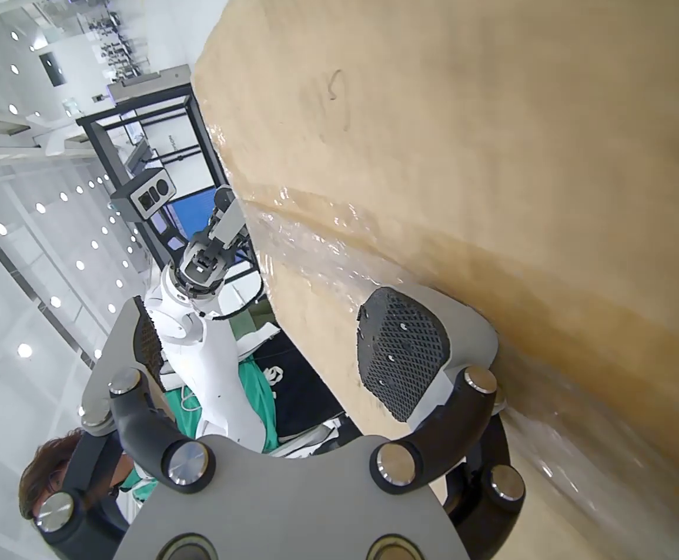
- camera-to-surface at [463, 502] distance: 0.07 metres
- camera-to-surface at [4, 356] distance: 2.76 metres
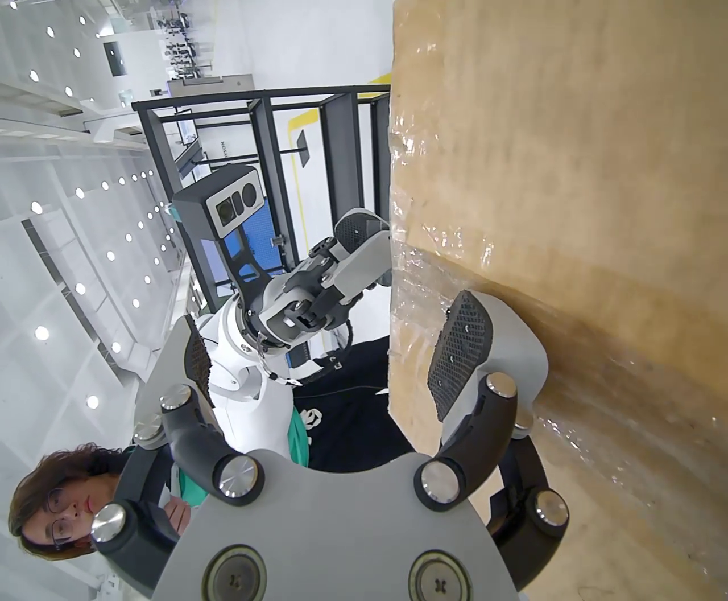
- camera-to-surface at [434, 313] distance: 0.14 metres
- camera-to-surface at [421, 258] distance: 0.13 metres
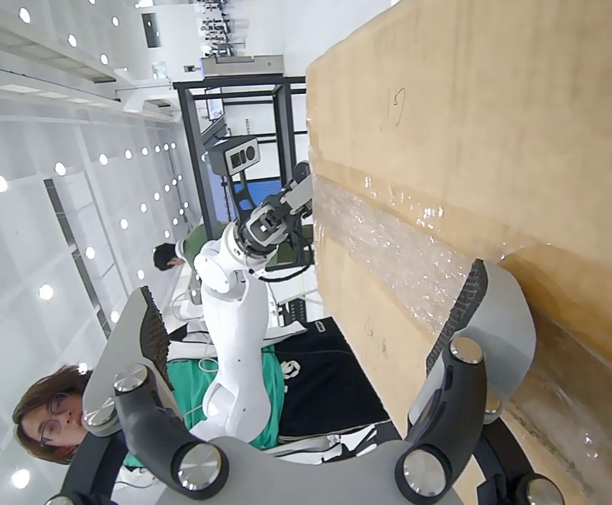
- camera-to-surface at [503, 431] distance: 0.08 metres
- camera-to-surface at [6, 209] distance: 3.52 metres
